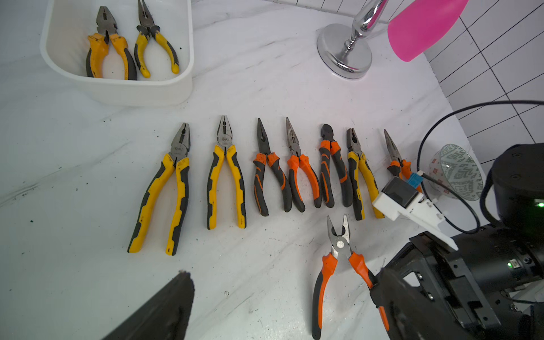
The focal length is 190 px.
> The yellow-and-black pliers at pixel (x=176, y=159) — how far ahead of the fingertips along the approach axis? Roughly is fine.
19 cm more.
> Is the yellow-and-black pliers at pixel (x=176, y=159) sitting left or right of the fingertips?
My answer: left.
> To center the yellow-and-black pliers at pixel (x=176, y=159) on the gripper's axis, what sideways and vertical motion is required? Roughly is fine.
It's 15 cm to the left and 2 cm down in the gripper's frame.
